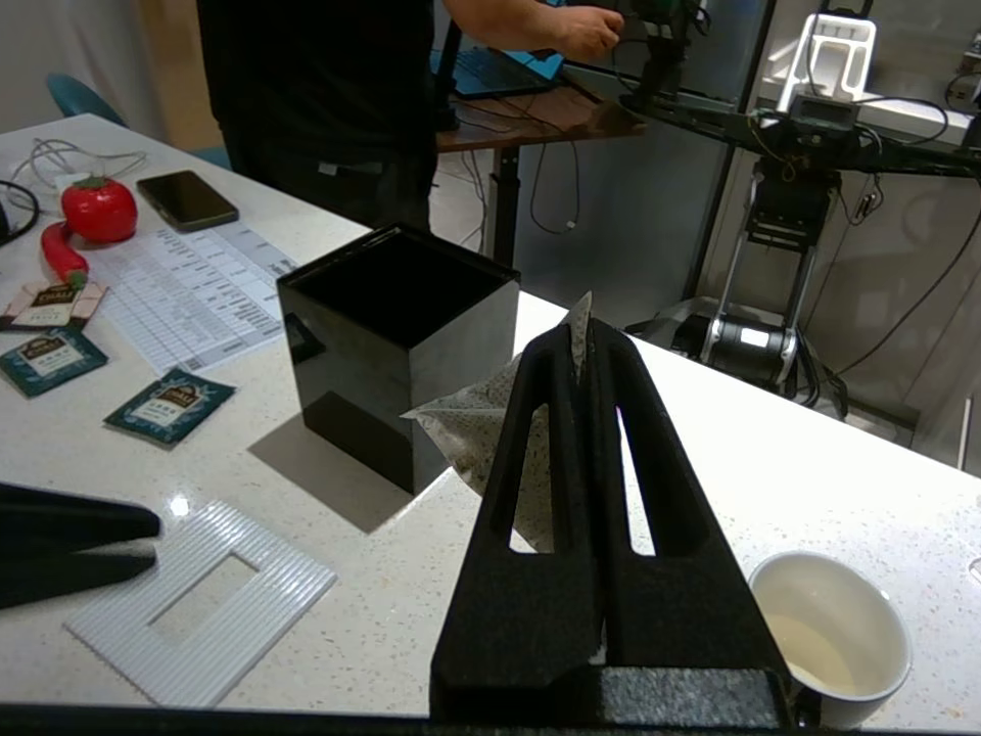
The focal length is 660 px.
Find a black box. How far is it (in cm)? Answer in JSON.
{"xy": [402, 305], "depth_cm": 58.7}
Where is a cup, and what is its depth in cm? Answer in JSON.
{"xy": [829, 611], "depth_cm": 39.6}
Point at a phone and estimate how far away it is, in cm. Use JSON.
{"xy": [192, 208], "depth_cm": 86.0}
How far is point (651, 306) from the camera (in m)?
1.681
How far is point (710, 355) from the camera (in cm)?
136.8
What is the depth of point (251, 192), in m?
0.925
